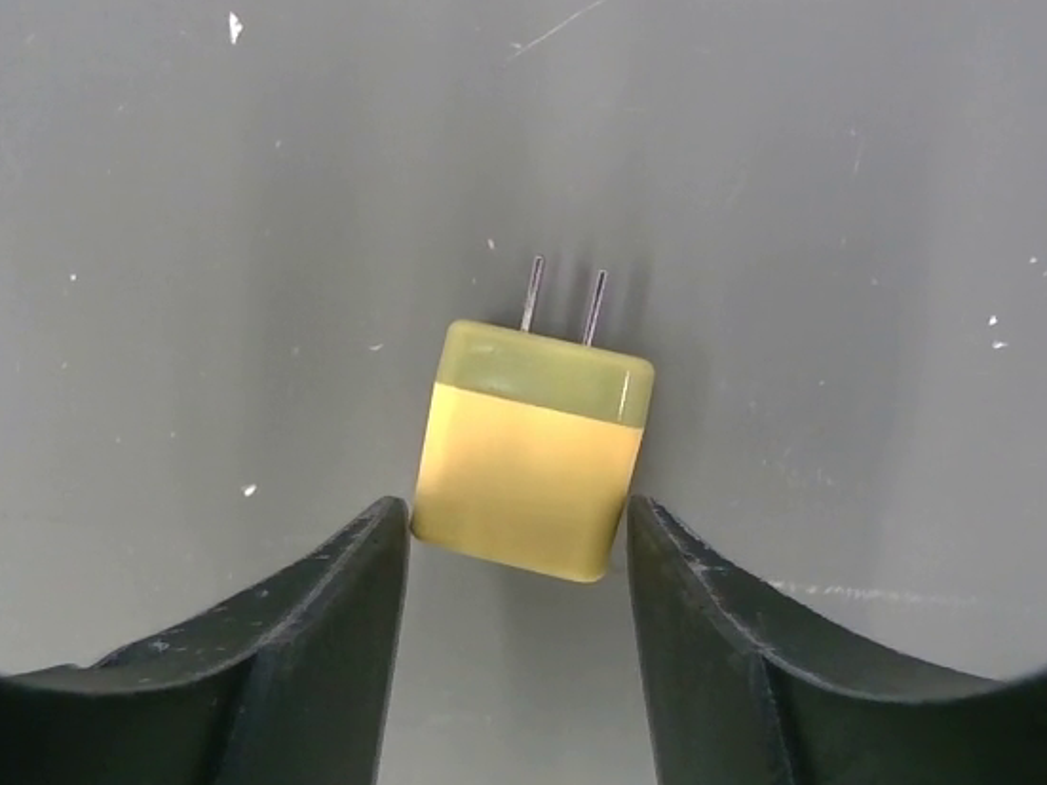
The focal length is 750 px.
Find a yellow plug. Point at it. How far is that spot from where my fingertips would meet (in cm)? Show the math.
Where the fingertips would meet: pixel (517, 514), depth ~ 14.9 cm
Yellow plug: pixel (538, 417), depth ~ 14.0 cm
Forward = object depth - fingertip depth = 14.0 - 14.9 = -0.9 cm
Right of the fingertips ~ 0.4 cm
Down from the fingertips ~ -1.9 cm
Distance = sqrt(forward**2 + right**2 + down**2) = sqrt((-0.9)**2 + 0.4**2 + (-1.9)**2) = 2.1 cm
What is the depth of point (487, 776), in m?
0.171
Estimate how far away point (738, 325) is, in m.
0.163
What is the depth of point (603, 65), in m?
0.163
